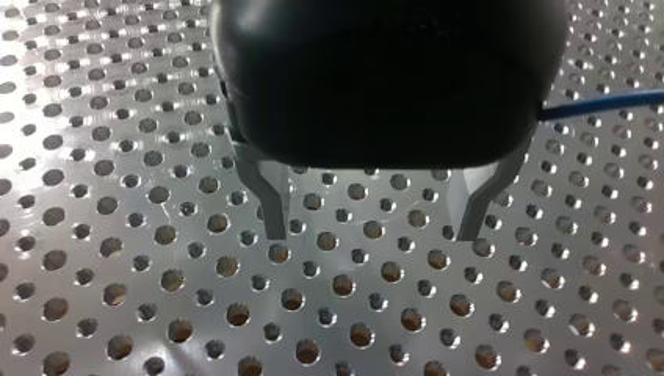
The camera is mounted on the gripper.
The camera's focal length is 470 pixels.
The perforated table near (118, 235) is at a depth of one hundred eighty-five millimetres.
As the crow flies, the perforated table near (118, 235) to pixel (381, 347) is one hundred nine millimetres.
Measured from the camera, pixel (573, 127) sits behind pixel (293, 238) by forty-six millimetres.
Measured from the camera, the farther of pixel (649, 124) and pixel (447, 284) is pixel (649, 124).
